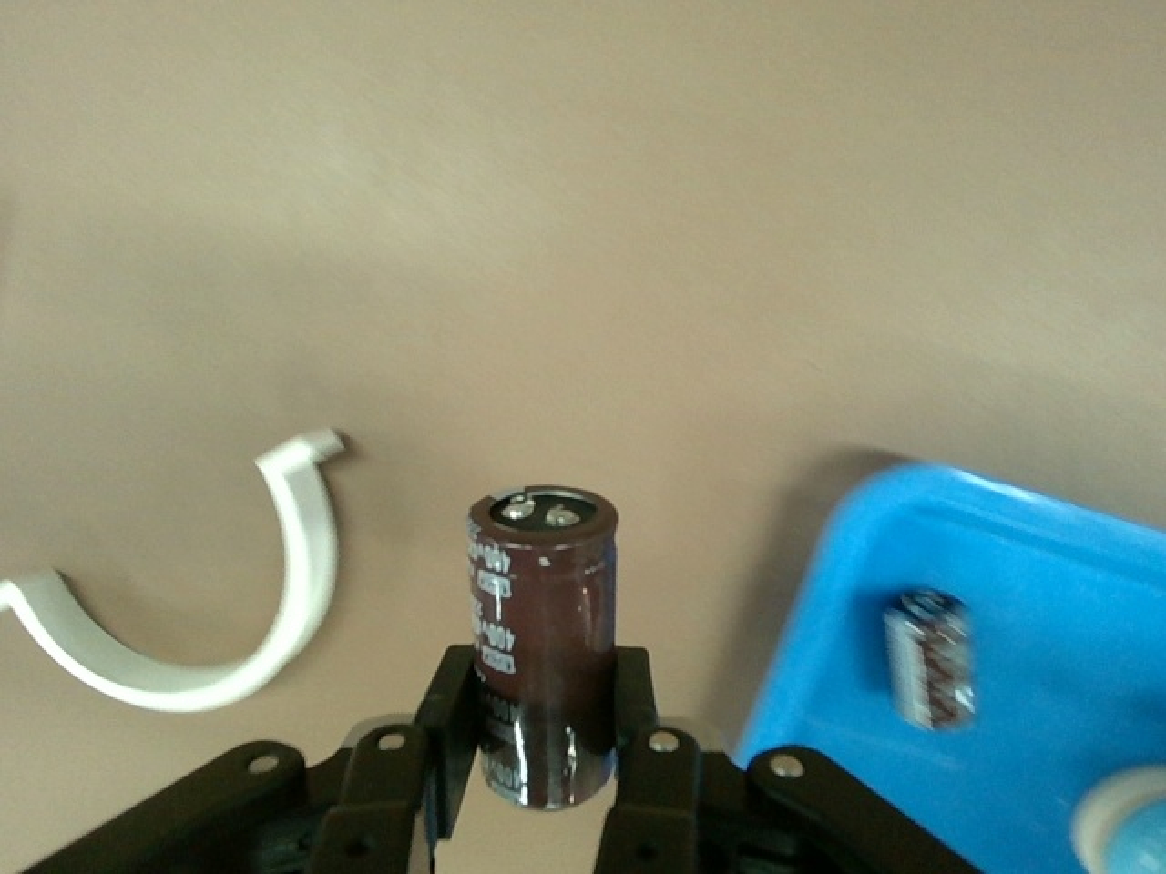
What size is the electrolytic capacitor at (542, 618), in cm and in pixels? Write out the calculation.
Actual size ≈ 6.6 cm
Opposite edges: (542, 487), (542, 809)
Size in pixels = 809 - 487 = 322 px
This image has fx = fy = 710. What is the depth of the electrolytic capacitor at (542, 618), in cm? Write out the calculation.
Distance = focal length × actual size / size in pixels = 710 × 6.6 / 322 = 14.6 cm
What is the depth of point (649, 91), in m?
0.271
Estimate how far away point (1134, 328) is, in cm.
26.3
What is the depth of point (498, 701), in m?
0.140
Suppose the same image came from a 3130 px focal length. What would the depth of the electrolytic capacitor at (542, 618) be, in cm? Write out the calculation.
Distance = focal length × actual size / size in pixels = 3130 × 6.6 / 322 = 64.2 cm
